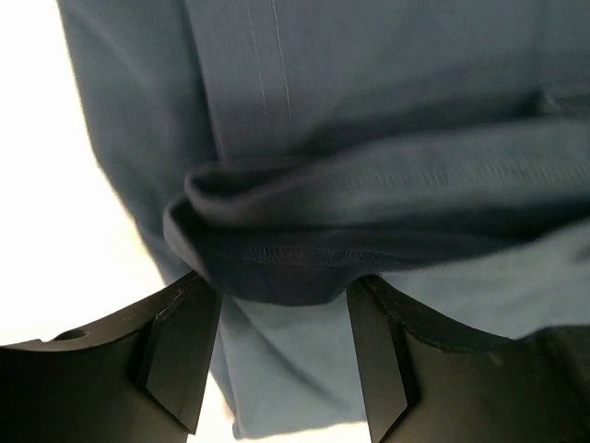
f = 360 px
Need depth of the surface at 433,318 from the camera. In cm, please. approximately 8.3 centimeters
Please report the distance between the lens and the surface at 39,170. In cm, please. approximately 11.7 centimeters
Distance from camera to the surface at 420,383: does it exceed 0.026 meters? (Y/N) Y
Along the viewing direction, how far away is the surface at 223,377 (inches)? approximately 7.7 inches
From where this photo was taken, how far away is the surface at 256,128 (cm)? approximately 10.5 centimeters
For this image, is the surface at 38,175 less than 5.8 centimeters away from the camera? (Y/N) N
